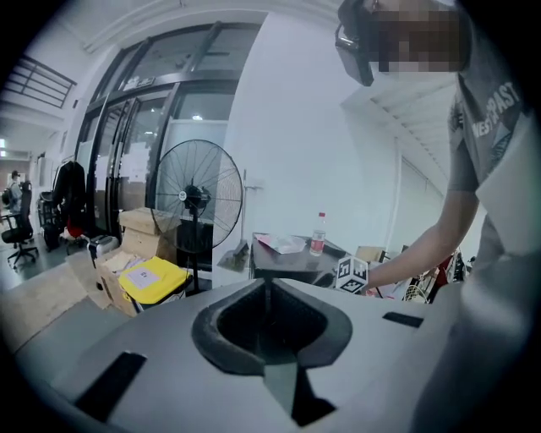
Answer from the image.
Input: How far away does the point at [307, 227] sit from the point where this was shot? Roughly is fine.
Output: 125 cm
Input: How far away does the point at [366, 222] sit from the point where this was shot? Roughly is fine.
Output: 136 cm
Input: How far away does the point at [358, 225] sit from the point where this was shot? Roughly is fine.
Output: 135 cm
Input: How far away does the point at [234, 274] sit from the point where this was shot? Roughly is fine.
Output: 115 cm
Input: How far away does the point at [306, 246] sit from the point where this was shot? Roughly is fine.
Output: 73 cm
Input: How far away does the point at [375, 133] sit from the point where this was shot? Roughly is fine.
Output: 120 cm
